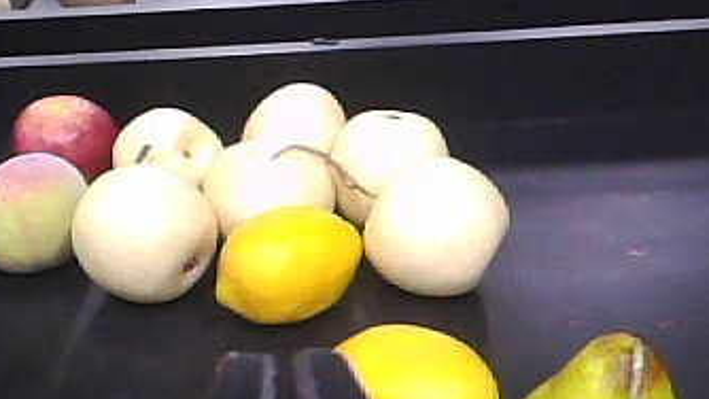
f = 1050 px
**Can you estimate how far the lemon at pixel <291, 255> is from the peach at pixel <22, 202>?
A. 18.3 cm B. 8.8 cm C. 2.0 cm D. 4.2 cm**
A

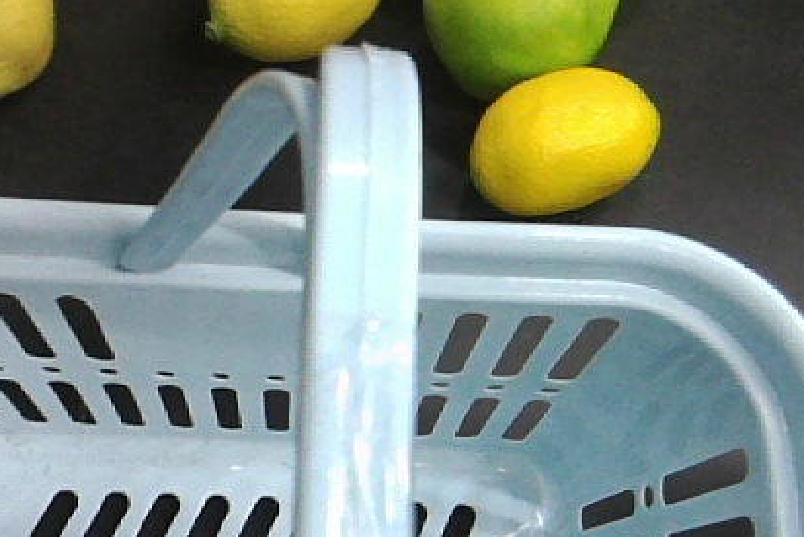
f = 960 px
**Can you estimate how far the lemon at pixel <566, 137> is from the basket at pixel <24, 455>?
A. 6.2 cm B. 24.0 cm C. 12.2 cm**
B

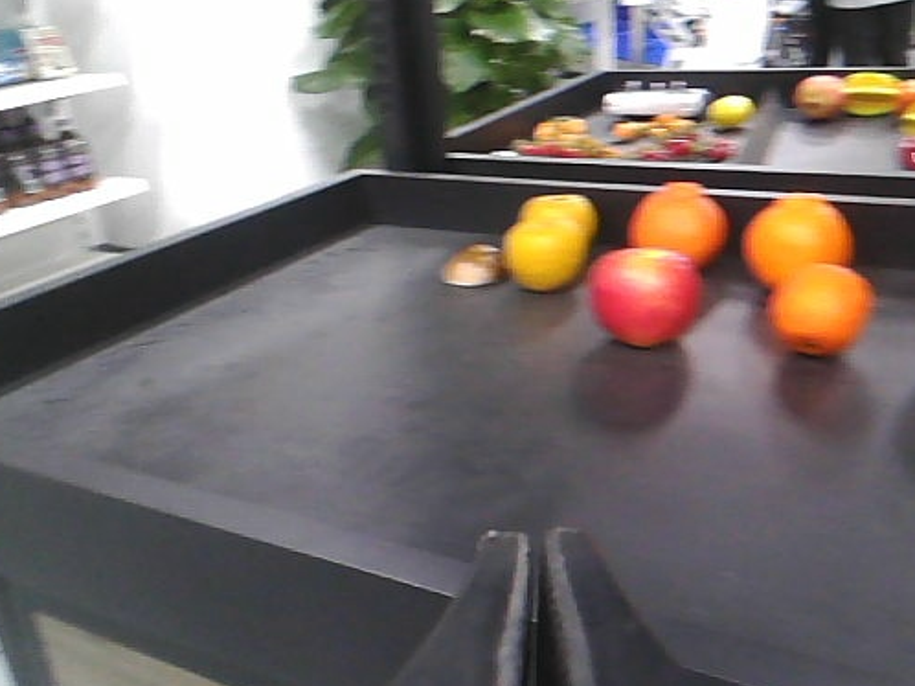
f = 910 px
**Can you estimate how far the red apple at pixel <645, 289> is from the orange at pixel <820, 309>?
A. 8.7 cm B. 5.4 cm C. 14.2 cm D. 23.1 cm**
C

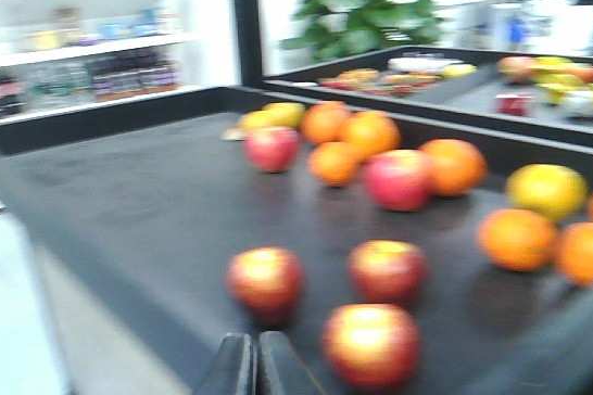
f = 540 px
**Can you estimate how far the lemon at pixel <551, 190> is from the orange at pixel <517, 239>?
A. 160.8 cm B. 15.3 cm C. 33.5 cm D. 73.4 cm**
B

